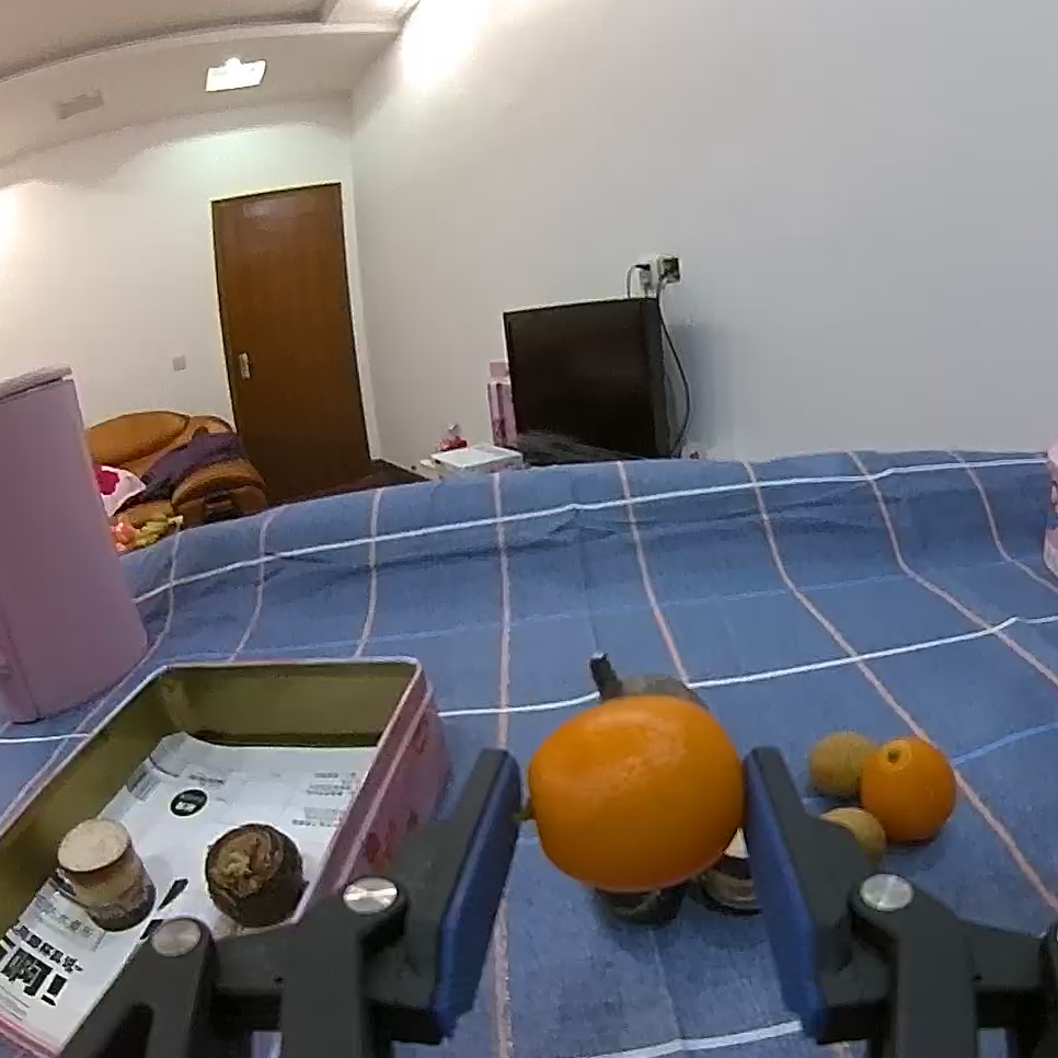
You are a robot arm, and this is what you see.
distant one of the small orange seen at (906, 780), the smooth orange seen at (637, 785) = The small orange.
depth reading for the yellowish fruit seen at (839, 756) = 23 centimeters.
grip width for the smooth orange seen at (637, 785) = 4 centimeters.
